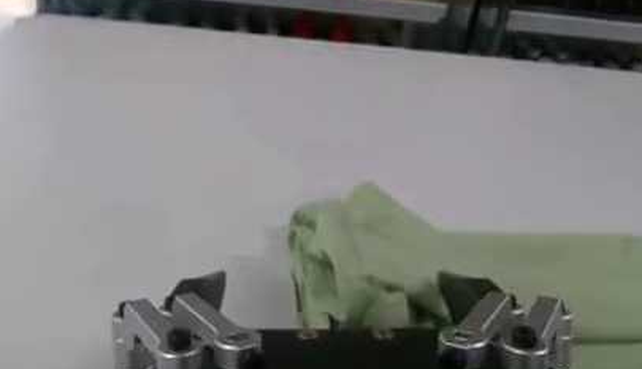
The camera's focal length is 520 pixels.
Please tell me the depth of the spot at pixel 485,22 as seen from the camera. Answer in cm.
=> I'd estimate 97.6cm.
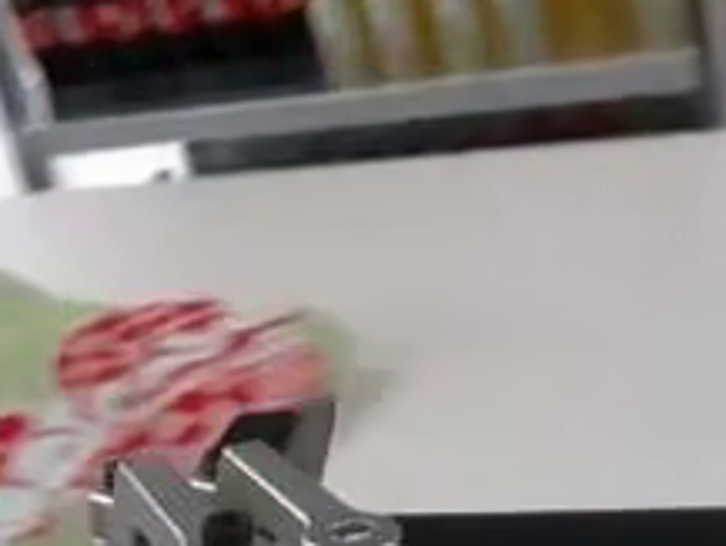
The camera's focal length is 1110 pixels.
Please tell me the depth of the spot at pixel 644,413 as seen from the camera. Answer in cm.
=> I'd estimate 39.7cm.
